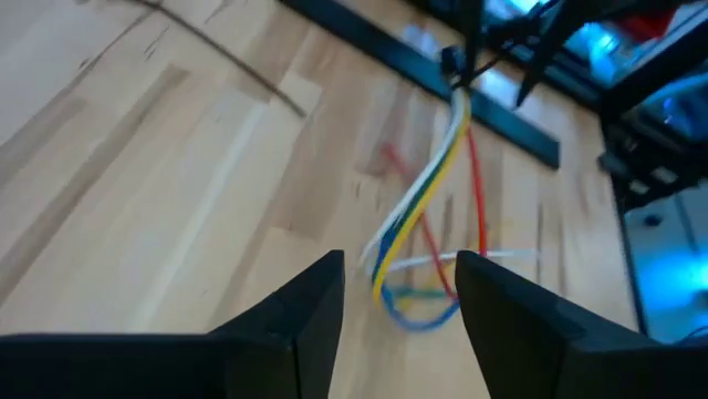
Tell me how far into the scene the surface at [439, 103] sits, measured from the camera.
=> 427 mm
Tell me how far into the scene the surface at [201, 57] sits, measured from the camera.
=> 318 mm
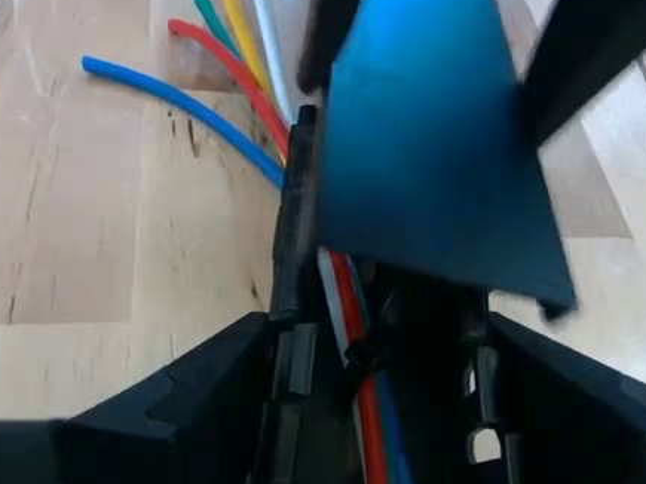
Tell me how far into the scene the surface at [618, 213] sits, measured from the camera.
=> 185 mm
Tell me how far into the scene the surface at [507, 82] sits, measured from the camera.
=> 117 mm
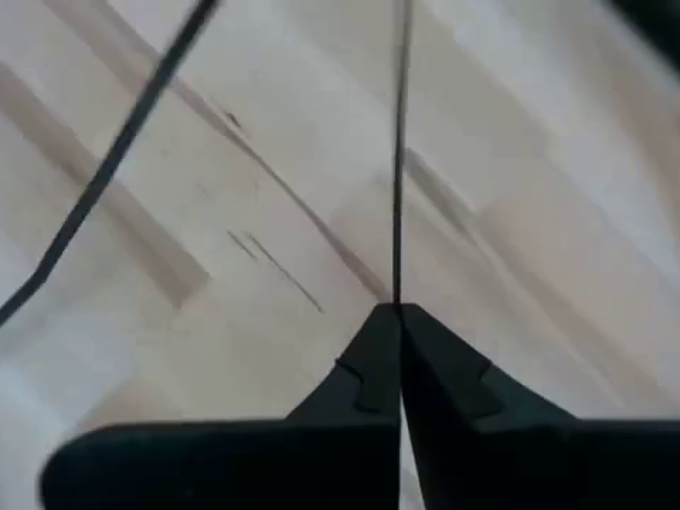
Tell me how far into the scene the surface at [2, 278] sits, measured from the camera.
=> 174 mm
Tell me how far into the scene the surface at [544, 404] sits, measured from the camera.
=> 61 mm
